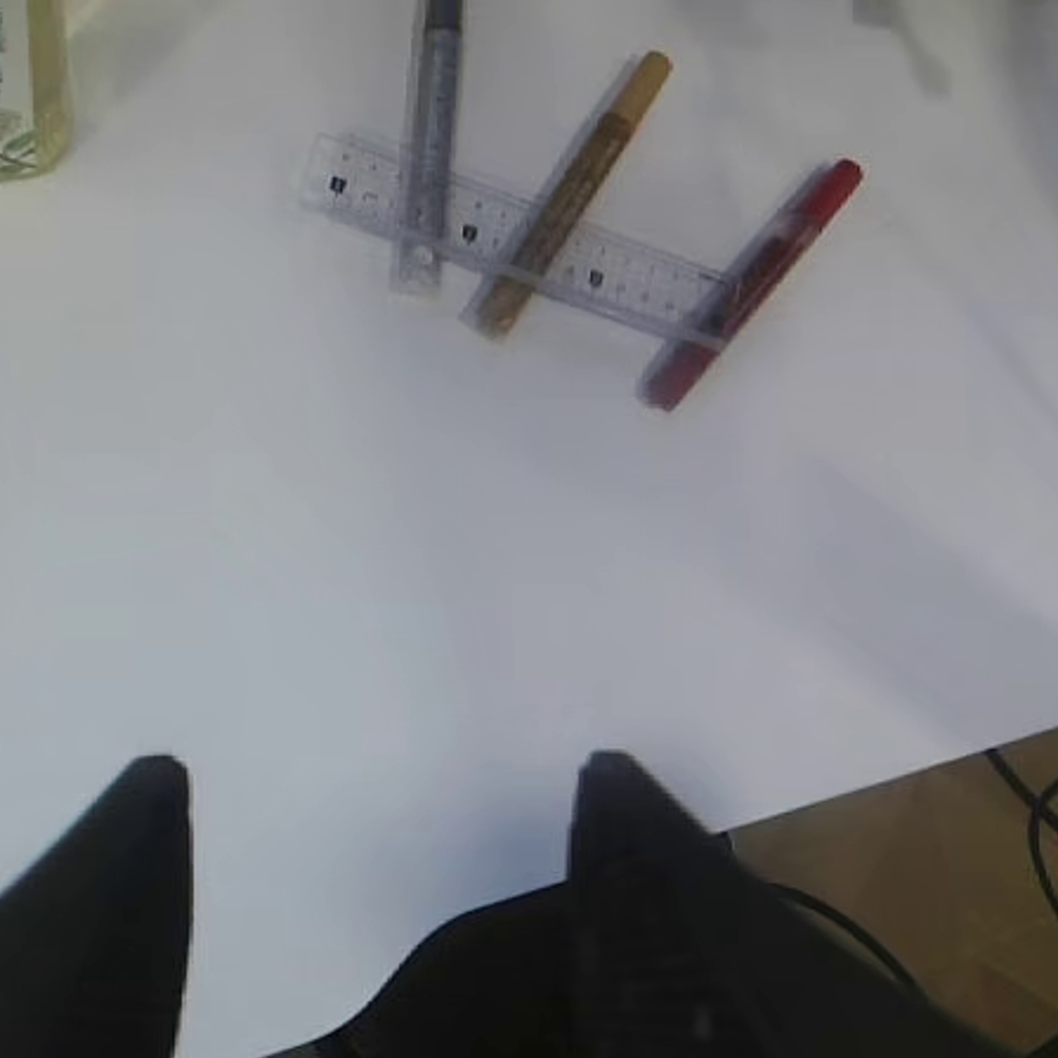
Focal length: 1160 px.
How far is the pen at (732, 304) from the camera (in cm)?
46.9
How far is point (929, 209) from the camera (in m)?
0.474
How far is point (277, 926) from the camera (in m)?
0.394
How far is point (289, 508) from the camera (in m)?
0.407
